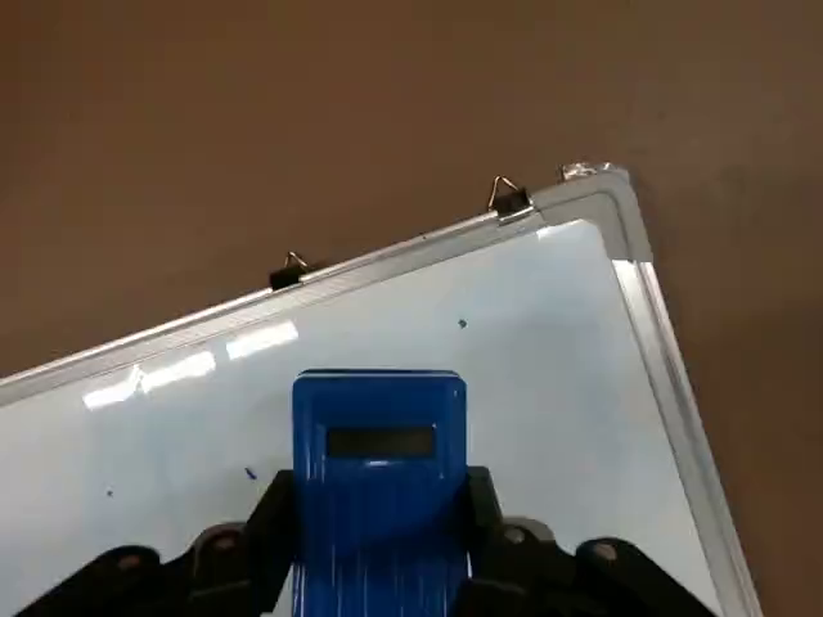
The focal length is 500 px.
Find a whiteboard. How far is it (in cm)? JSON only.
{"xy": [552, 323], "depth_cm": 24.3}
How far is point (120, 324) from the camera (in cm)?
28.7
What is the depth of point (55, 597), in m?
0.091
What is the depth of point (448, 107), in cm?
25.7
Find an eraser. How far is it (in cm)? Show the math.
Location: (377, 442)
Endpoints: (297, 492), (458, 492)
Apparent size = 458 − 297 = 161 px
Actual size ≈ 4.4 cm
Depth = focal length × actual size / apparent size = 500 × 4.4 / 161 = 13.7 cm
